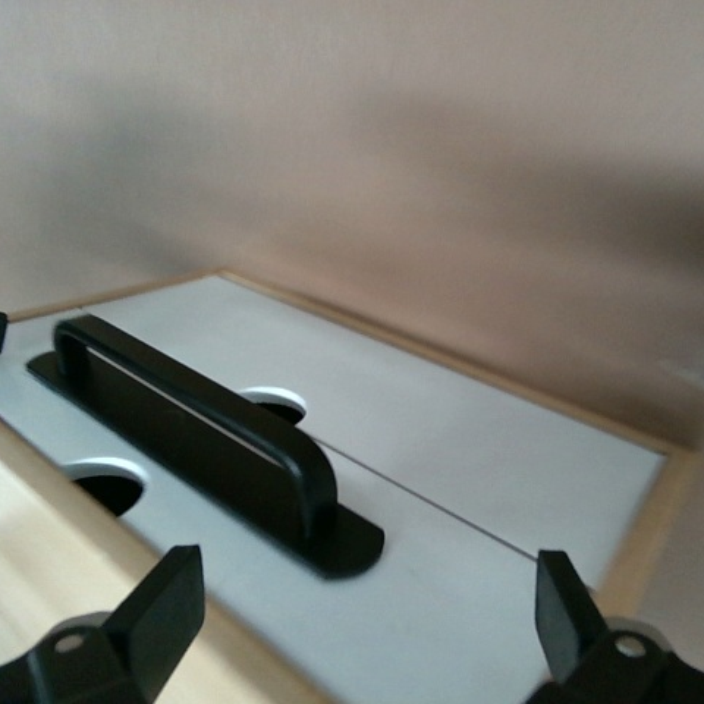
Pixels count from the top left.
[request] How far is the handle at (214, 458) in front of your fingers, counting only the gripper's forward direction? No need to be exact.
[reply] Roughly 7cm.
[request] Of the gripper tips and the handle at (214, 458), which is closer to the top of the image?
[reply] The handle at (214, 458).
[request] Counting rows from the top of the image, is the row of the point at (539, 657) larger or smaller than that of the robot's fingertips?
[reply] Larger.
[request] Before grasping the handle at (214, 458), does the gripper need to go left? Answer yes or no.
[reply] Yes.
